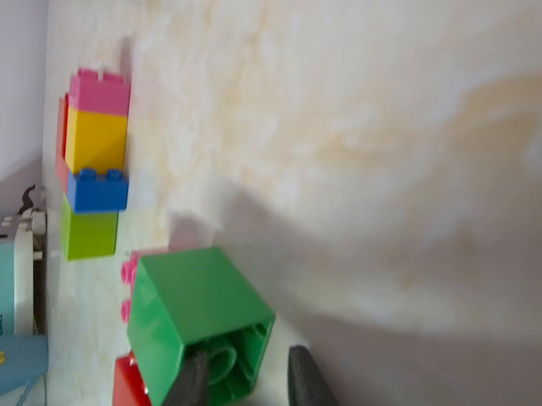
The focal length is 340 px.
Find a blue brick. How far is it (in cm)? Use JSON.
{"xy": [96, 195], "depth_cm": 21.4}
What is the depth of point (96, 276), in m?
0.282
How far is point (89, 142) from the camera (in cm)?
21.8
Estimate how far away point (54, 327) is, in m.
0.472
